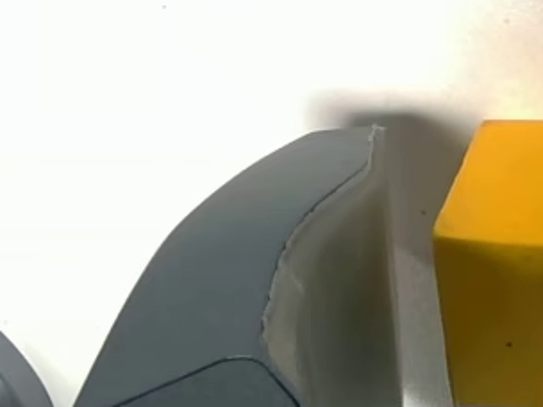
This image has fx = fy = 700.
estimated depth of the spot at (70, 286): 22.6cm.
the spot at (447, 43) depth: 12.8cm.
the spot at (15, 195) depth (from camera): 21.2cm.
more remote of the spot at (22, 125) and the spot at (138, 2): The spot at (22, 125).
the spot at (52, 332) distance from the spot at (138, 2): 13.1cm.
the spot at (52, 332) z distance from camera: 24.4cm.
